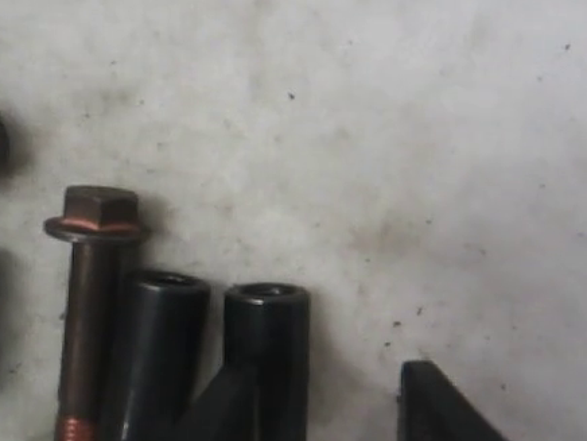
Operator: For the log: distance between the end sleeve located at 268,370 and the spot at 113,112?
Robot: Approx. 6.4 cm
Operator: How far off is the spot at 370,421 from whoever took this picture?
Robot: Approx. 14.3 cm
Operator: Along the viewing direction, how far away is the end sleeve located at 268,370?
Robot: Approx. 12.9 cm
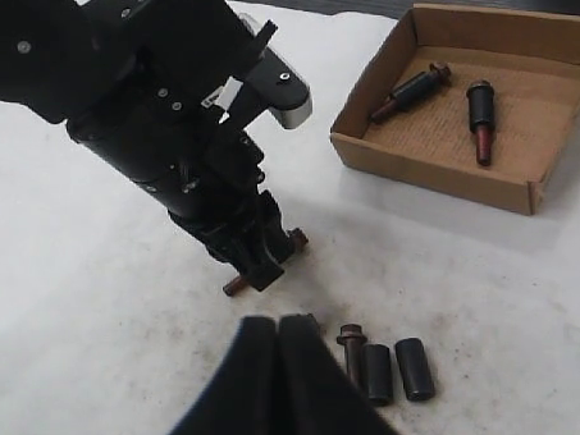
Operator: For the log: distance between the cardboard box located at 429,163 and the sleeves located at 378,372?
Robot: Approx. 14.7 cm
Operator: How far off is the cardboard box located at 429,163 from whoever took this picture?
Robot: Approx. 43.7 cm
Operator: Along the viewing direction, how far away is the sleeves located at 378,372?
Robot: Approx. 39.3 cm
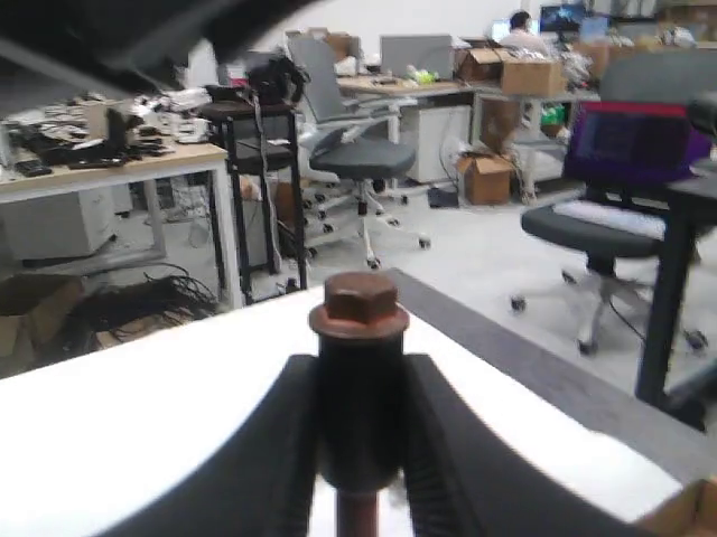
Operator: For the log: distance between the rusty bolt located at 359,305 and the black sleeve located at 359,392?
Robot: Approx. 1.6 cm
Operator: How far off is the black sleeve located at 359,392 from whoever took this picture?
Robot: Approx. 10.5 cm
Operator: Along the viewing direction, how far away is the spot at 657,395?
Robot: Approx. 135.2 cm
